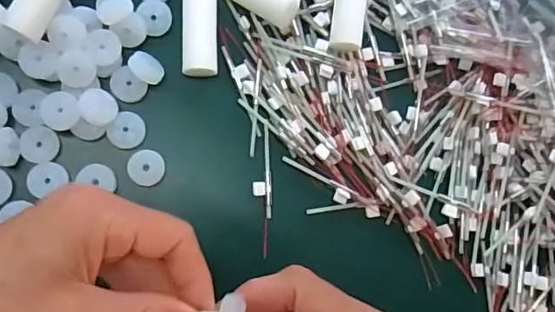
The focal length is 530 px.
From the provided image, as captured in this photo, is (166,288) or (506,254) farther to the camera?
(506,254)

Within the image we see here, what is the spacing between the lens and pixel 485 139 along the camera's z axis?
343 millimetres

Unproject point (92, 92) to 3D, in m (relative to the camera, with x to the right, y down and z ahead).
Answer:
(-0.104, -0.036, 0.294)

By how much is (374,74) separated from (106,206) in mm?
197

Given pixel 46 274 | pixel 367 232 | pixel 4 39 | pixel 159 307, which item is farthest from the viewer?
pixel 367 232

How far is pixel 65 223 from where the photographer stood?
20.4 centimetres

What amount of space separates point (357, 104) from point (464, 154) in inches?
3.07

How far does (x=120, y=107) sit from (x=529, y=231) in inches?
10.65

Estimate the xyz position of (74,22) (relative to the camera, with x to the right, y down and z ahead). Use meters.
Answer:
(-0.113, -0.074, 0.290)

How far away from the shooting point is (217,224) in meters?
0.315

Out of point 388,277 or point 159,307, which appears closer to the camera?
point 159,307

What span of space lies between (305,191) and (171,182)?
81 millimetres

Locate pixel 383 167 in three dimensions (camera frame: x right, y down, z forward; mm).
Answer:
(66, 7, 329)

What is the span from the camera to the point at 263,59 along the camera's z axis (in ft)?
1.077

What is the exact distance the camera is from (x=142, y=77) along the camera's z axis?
12.08 inches

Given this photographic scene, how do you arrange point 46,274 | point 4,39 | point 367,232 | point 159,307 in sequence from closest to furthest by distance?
point 46,274
point 159,307
point 4,39
point 367,232

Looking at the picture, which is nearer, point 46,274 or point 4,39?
point 46,274

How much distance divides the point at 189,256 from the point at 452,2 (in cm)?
23.8

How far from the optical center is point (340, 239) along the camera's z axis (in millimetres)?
329

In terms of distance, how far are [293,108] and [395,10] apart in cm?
9.4

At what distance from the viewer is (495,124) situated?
1.150ft

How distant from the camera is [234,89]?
324 millimetres

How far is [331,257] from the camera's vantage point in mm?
327
